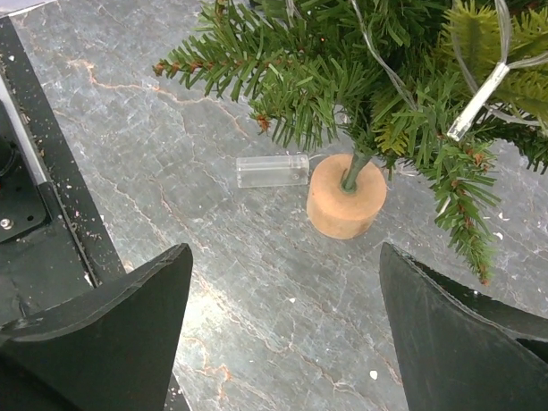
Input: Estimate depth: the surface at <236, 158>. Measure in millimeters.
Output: 441 mm
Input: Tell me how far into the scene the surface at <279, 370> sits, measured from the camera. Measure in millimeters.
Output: 341 mm
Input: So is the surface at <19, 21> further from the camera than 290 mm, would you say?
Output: yes
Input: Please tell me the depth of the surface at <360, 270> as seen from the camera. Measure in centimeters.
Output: 38.4 cm
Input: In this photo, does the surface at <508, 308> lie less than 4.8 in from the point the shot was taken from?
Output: yes
